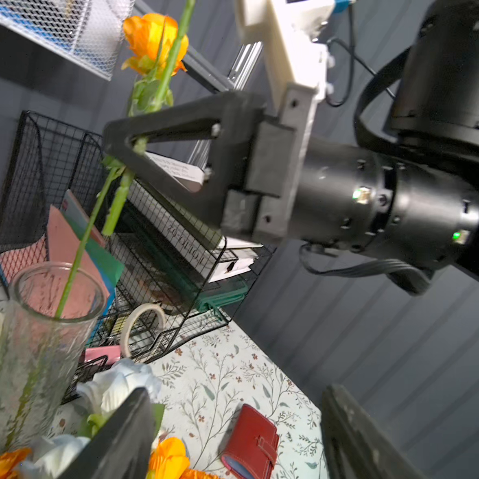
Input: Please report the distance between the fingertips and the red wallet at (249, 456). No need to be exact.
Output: 16 inches from the fingertips.
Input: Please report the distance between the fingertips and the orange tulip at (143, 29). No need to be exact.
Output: 13 inches from the fingertips.
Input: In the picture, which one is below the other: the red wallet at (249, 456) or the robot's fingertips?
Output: The red wallet at (249, 456) appears below the robot's fingertips in the picture.
